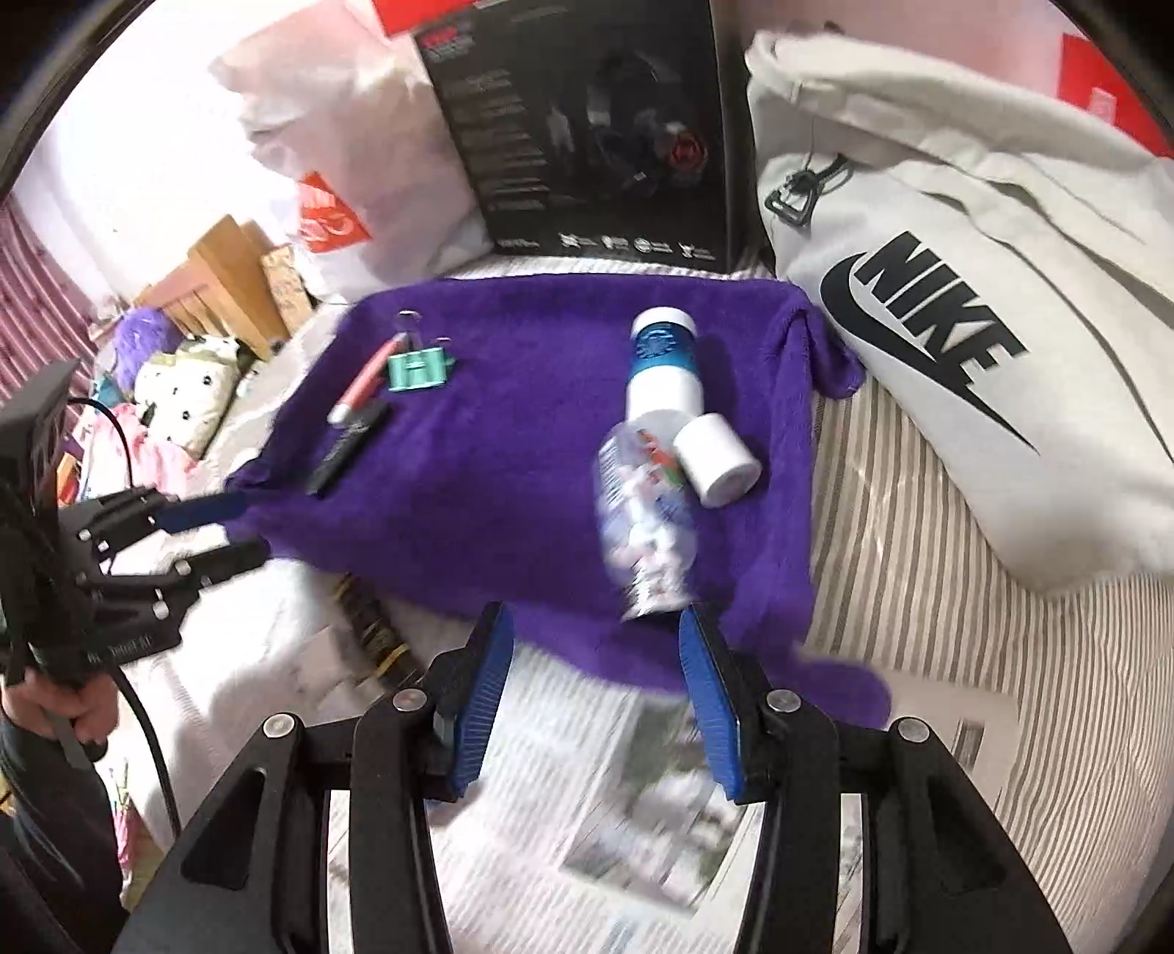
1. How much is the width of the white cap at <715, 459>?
Approximately 2.8 cm.
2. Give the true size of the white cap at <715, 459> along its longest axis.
Approximately 4.0 cm.
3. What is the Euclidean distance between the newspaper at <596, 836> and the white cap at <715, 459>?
Approximately 16.3 cm.
